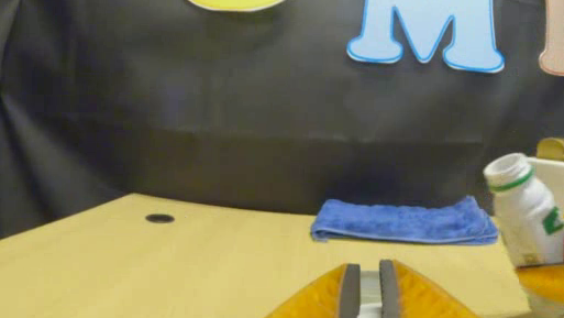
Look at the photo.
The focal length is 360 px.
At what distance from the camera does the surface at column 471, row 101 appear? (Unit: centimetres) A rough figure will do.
69 cm

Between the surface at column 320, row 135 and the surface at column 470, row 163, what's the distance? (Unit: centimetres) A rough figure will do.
35 cm

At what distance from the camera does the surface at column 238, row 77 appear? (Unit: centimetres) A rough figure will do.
75 cm

